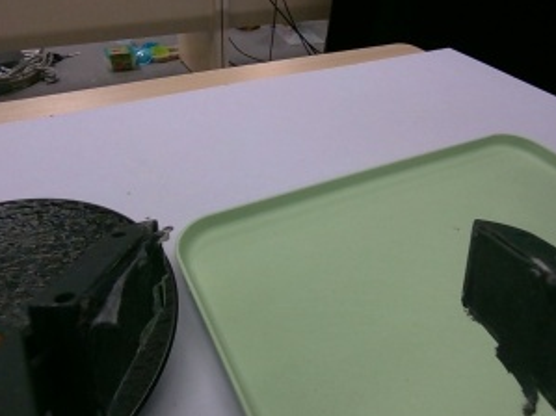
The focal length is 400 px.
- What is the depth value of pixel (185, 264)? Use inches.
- That's 10.5 in.
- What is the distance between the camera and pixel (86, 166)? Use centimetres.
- 35.2 cm.
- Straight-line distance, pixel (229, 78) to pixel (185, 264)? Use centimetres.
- The distance is about 35.3 cm.
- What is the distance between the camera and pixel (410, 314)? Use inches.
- Maybe 9.9 in.
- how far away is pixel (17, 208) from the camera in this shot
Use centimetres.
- That's 27.7 cm.
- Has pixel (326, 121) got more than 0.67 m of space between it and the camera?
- no
